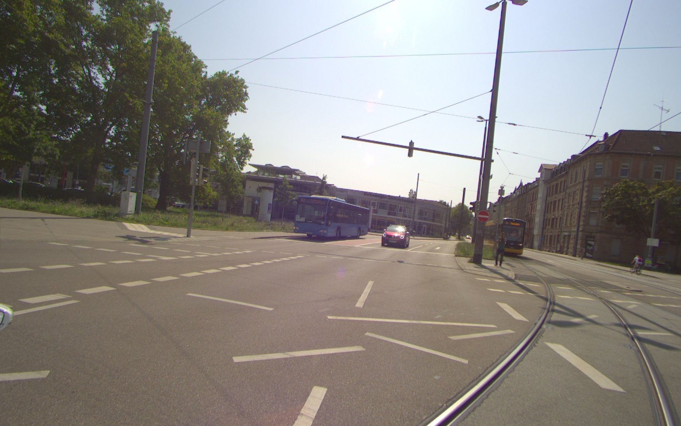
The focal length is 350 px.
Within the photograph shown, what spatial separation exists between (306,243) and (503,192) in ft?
45.3

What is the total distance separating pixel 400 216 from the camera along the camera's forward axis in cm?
7184

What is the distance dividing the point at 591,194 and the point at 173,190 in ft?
190

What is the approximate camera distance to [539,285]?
12545 mm

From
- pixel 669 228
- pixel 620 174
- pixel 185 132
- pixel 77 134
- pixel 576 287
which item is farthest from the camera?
pixel 620 174

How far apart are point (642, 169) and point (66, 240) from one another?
2556 inches

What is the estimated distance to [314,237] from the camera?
26213 mm

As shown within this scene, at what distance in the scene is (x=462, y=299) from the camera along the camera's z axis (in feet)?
25.9

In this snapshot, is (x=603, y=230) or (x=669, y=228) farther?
(x=603, y=230)

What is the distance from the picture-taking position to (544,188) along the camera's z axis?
252 ft

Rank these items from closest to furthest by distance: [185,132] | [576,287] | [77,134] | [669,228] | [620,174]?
[576,287]
[77,134]
[185,132]
[669,228]
[620,174]

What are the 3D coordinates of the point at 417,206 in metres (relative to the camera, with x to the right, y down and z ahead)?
(16.15, -3.34, 74.60)

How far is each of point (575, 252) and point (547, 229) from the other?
20746mm

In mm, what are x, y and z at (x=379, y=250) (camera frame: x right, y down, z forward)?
(2221, 1577, 20855)

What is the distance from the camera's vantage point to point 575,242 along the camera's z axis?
53176mm

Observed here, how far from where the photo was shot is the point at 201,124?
35.6m

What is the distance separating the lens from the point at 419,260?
1661 cm

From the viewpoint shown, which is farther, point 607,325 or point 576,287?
point 576,287

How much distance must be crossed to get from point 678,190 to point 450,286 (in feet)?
152

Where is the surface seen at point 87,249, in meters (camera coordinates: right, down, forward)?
(-6.53, 0.66, 8.98)

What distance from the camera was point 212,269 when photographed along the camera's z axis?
8072 mm

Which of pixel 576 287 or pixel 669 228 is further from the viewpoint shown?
pixel 669 228

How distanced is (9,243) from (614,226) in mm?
63574
